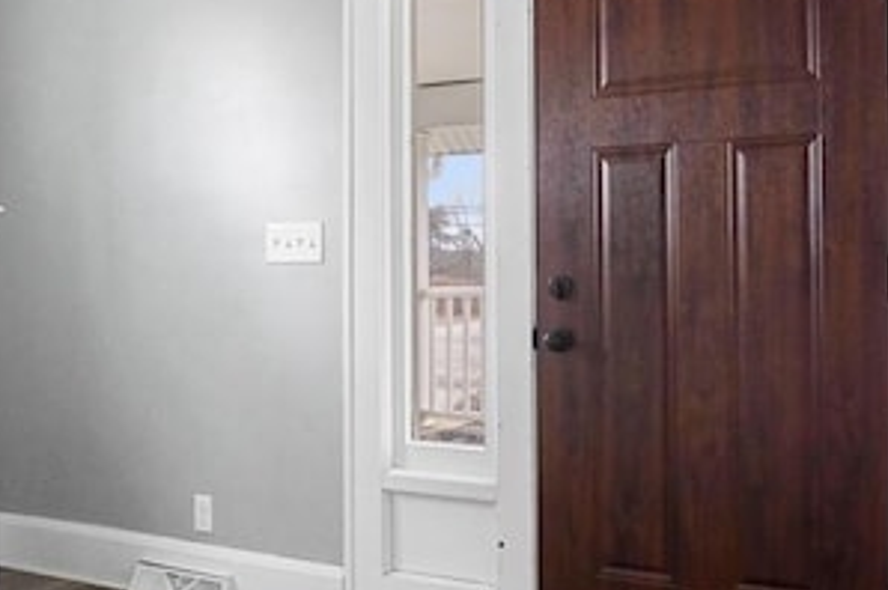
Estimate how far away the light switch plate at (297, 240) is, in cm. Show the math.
Edges: (264, 242), (323, 242)
Actual size ≈ 18.8 cm
Size in the image = 323 − 264 = 59 px
Focal length ≈ 980 px
Depth = focal length × actual size ÷ size in the image = 980 × 18.8 ÷ 59 = 312.3 cm
